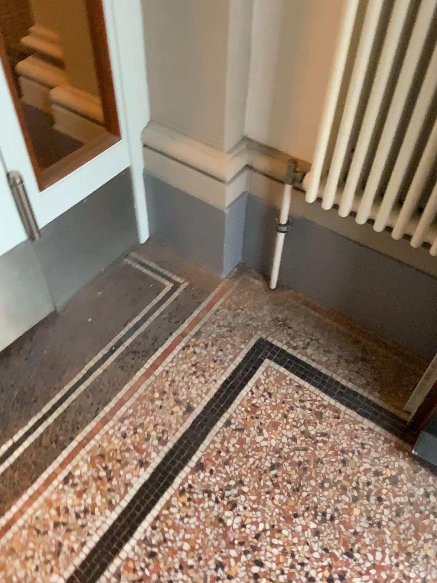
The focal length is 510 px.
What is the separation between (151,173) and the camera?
5.14ft

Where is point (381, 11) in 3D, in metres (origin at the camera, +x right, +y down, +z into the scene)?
(0.30, -0.52, 0.94)

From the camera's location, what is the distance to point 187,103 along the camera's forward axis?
137 cm

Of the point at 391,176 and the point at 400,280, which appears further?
the point at 400,280

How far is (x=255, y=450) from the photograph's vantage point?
51.6 inches

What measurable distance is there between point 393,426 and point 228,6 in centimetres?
109

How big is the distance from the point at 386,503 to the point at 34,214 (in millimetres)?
1114

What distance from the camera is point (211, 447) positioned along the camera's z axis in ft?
4.31

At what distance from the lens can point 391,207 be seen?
117cm

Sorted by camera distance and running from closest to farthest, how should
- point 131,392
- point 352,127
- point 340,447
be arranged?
point 352,127 → point 340,447 → point 131,392

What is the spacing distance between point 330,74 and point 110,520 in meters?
1.10

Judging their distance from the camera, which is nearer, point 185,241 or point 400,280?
point 400,280

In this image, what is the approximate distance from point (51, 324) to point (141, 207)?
459mm

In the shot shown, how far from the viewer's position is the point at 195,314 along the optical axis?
5.19ft

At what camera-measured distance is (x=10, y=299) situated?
1.38 metres

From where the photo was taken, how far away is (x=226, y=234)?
5.07ft

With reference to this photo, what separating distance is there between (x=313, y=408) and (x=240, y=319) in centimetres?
35

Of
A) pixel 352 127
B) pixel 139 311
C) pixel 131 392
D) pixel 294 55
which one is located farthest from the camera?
pixel 139 311

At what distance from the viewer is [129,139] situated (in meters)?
1.45

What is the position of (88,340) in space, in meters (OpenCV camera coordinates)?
(-0.38, 0.14, 1.51)

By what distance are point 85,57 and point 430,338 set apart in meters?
1.27

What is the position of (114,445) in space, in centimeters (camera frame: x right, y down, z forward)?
(-26, 39, 131)

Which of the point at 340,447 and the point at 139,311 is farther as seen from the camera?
the point at 139,311
